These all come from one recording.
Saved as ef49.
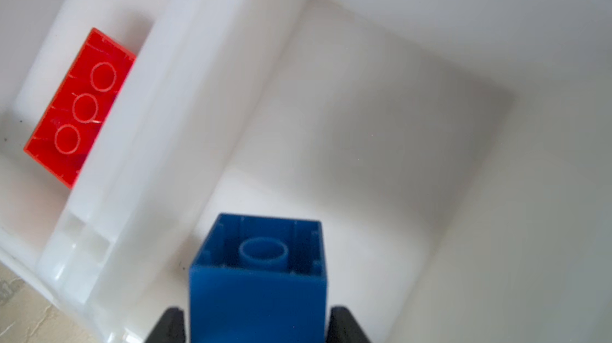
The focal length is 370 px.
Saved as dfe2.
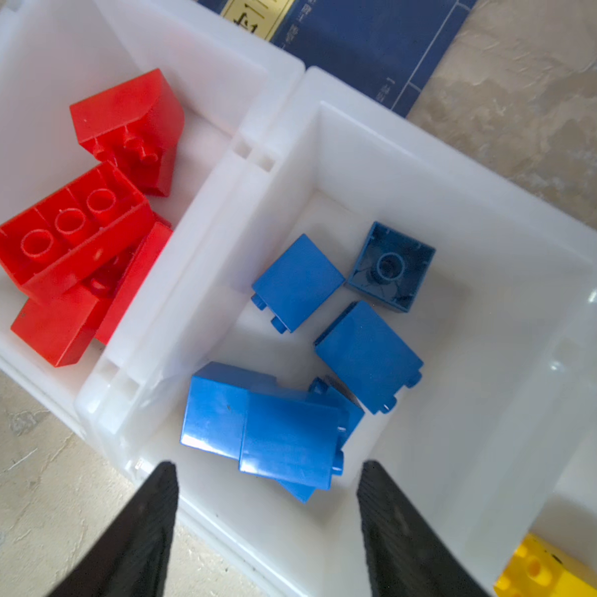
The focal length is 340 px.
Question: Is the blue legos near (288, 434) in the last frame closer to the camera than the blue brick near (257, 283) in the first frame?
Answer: no

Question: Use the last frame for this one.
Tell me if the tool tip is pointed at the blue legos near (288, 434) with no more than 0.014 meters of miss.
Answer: no

